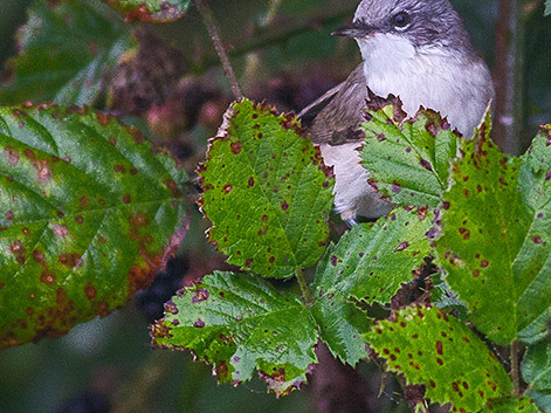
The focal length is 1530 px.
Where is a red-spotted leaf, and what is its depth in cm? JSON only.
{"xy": [267, 191], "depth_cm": 36.9}
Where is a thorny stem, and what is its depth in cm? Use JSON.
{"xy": [219, 45], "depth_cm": 42.2}
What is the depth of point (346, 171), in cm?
55.3
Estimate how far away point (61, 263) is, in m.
0.399
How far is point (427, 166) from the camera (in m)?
0.362
